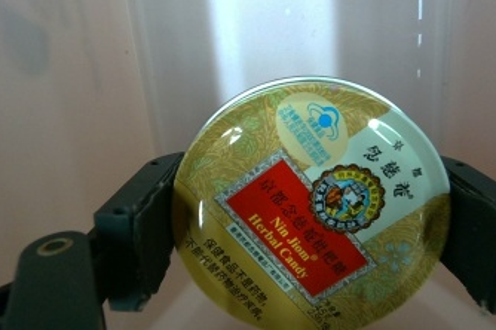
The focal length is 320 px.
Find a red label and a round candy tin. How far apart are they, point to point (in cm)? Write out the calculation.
Red label: at (318, 253), depth: about 7.3 cm
Round candy tin: at (311, 207), depth: about 7.0 cm
Gap in the image plane: about 1.1 cm
Depth gap = 7.3 - 7.0 = 0.3 cm
Straight-line distance = sqrt(gap in the image plane^2 + depth gap^2) = sqrt(1.1^2 + 0.3^2) = 1.1 cm
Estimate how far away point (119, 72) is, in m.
0.153
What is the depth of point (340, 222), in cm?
7.1
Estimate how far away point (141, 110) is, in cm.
15.8
